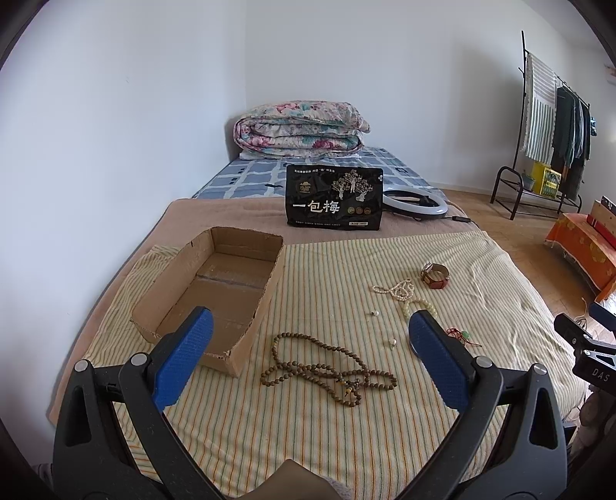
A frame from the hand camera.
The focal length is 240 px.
Input: Is the red strap near column 435, row 275 or the folded floral quilt near column 300, row 129 the nearer one? Answer in a sentence.
Output: Between the red strap near column 435, row 275 and the folded floral quilt near column 300, row 129, the one that comes first in depth is the red strap.
Input: Find which of the black snack bag near column 334, row 198 and the empty cardboard box near column 216, row 285 lies farther from the camera. Answer in a sentence.
Output: For the black snack bag near column 334, row 198 versus the empty cardboard box near column 216, row 285, the deeper object is the black snack bag.
Input: How wide does the black snack bag near column 334, row 198 measure? Answer in a sentence.
Output: The black snack bag near column 334, row 198 is approximately 152 mm in width.
